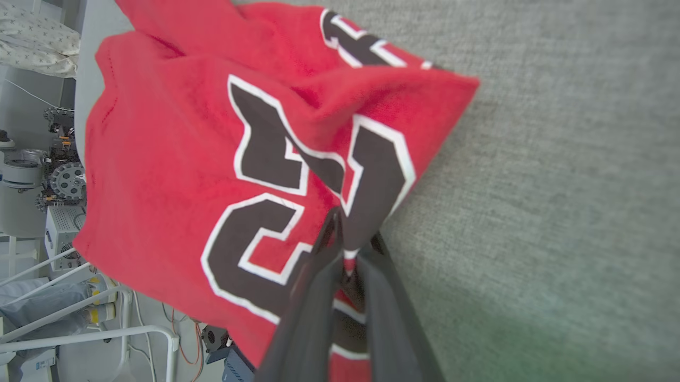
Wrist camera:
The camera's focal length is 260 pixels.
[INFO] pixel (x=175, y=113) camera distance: 12.8 centimetres
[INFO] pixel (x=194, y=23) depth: 12.3 centimetres
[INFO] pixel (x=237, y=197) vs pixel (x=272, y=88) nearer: pixel (x=272, y=88)
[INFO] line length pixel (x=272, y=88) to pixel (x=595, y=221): 9.9 centimetres
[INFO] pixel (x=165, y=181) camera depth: 13.7 centimetres
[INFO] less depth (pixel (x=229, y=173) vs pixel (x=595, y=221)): pixel (x=595, y=221)
